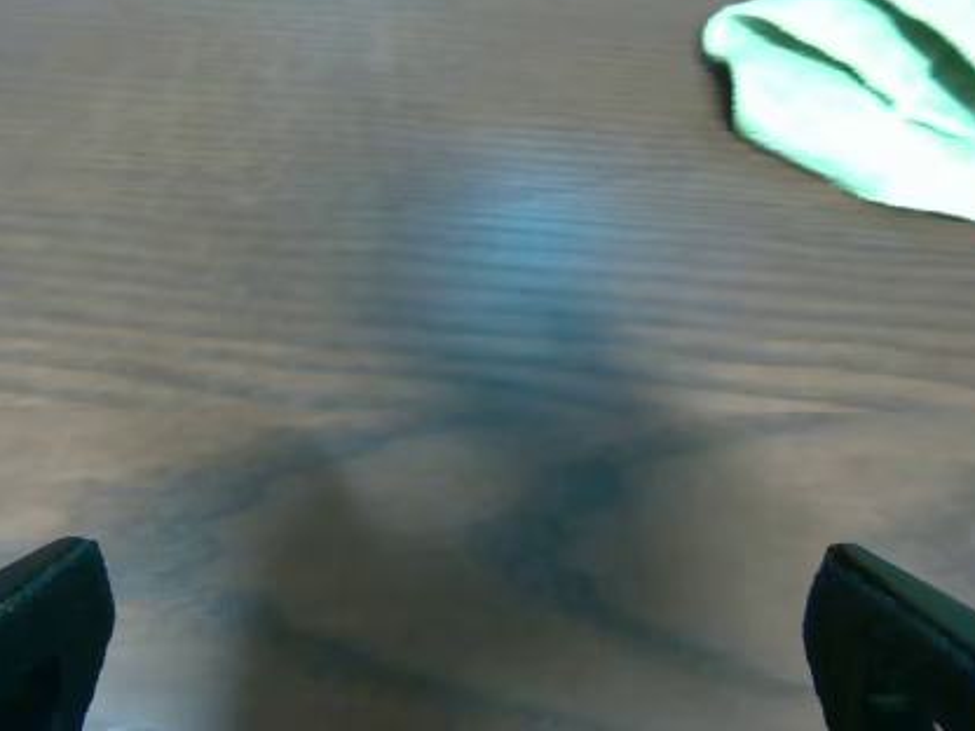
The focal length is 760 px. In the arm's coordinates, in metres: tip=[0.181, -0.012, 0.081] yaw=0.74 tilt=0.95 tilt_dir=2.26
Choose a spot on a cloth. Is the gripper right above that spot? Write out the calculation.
Cloth: pixel (964, 59)
Going straight down, the gripper lands at: (411, 642)
Gap right in the image ≈ 0.177 m
Gap up in the image ≈ 0.179 m
Image right, in the arm's axes = (cos(yaw), sin(yaw)) = (cos(0.74), sin(0.74)) = (0.738, 0.674)
Image up, in the arm's axes = (-sin(yaw), cos(yaw)) = (-0.674, 0.738)
Move = gap right · image right + gap up · image up = 0.177 · (0.738, 0.674) + 0.179 · (-0.674, 0.738) = (0.010, 0.251) m
Goal = tip + move = (0.181, -0.012) + (0.010, 0.251) = (0.191, 0.239) m
Distance to move = √(0.010² + 0.251²) = 0.251 m
Lined up (within 0.02 m)? 0.251 ≥ 0.02, so no
